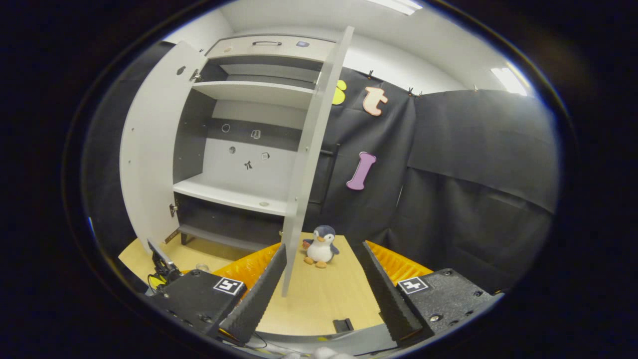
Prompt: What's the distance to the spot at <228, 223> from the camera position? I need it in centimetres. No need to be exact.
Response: Approx. 65 cm

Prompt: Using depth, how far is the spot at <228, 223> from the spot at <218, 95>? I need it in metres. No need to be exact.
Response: Approx. 0.66 m

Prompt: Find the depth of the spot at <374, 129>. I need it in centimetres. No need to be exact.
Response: Approx. 100 cm

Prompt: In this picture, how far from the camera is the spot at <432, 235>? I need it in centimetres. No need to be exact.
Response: Approx. 80 cm

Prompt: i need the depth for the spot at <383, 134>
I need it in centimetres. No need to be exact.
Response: Approx. 100 cm

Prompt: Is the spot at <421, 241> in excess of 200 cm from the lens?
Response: Nope

